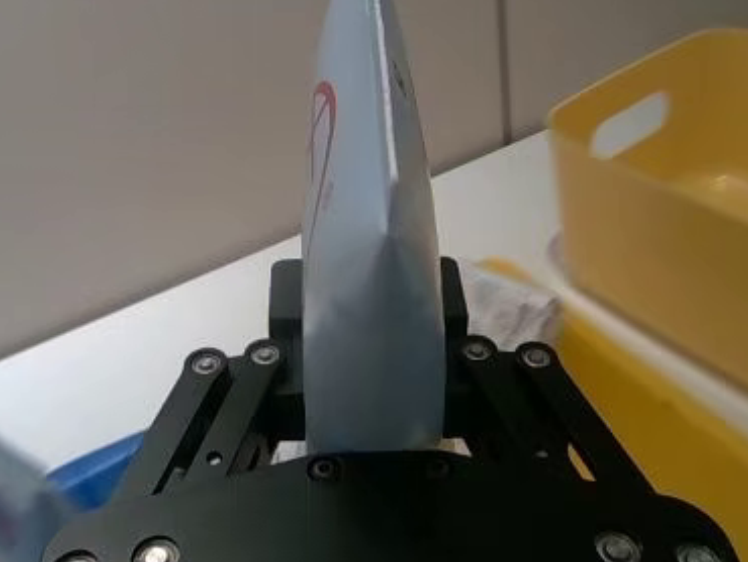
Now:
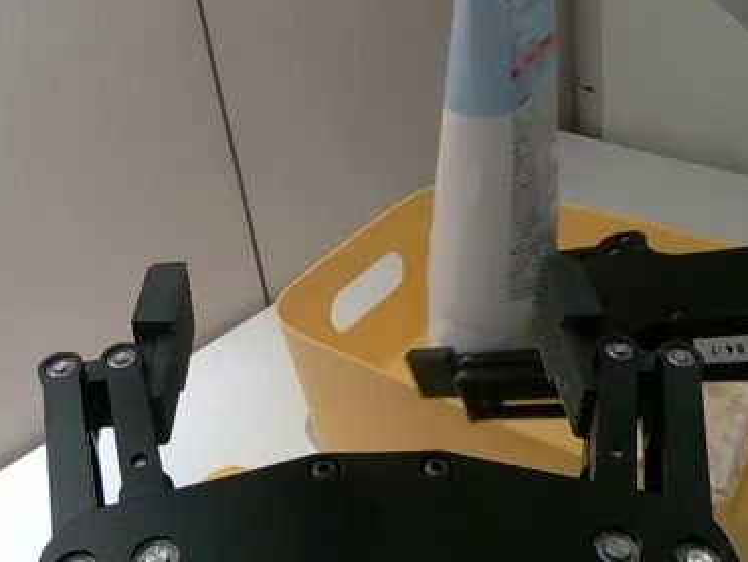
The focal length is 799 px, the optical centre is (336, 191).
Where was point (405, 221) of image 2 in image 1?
[675, 64]
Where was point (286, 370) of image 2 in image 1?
[524, 203]
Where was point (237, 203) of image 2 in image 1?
[496, 33]
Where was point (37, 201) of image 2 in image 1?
[322, 0]
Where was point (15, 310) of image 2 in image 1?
[289, 104]
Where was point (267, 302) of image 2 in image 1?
[506, 141]
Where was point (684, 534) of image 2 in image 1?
on the gripper
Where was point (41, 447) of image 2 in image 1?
[292, 238]
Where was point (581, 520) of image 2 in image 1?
on the gripper
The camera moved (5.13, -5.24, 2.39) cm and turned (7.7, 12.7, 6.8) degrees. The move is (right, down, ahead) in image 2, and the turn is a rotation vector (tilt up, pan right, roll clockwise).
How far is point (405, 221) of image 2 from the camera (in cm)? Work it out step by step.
Same point in image 1: (675, 64)
Lens distortion: small
Without the rotation = (675, 64) rotated by (-7.7, -12.7, -6.8) degrees = (468, 151)
Shift in y = 151 - 221 = -70 px
Pixels from centre = 151 - 191 = -40 px
Depth = (focal length · move down - pixels from centre · move ahead) / shift = (799 · (-5.24) - (-40) · 2.39) / (-70) = (-4186.76 - (-95.6)) / (-70) = -4091.16 / (-70) = 58.4 cm
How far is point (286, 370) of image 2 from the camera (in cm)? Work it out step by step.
Same point in image 1: (524, 203)
Lens distortion: small
Without the rotation = (524, 203) rotated by (-7.7, -12.7, -6.8) degrees = (351, 298)
Shift in y = 298 - 370 = -72 px
Pixels from centre = 298 - 191 = 107 px
Depth = (focal length · move down - pixels from centre · move ahead) / shift = (799 · (-5.24) - 107 · 2.39) / (-72) = (-4186.76 - 255.73) / (-72) = -4442.49 / (-72) = 61.7 cm
